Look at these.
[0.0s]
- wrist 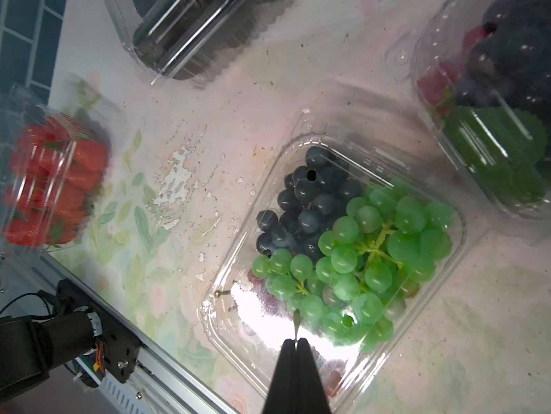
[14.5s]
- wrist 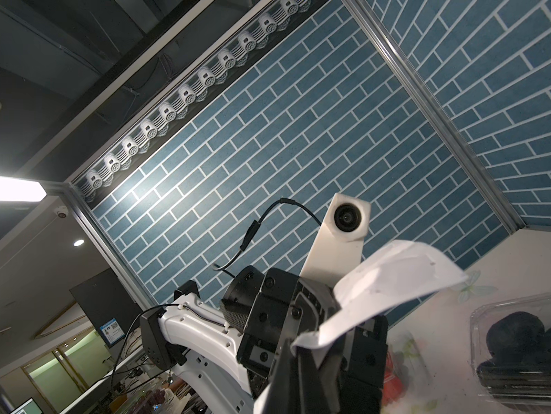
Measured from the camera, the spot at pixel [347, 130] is seven hundred three millimetres away.
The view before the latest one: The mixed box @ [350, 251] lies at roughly one hundred sixty-one millimetres from the camera.
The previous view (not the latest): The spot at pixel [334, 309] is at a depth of one hundred sixty-three millimetres.
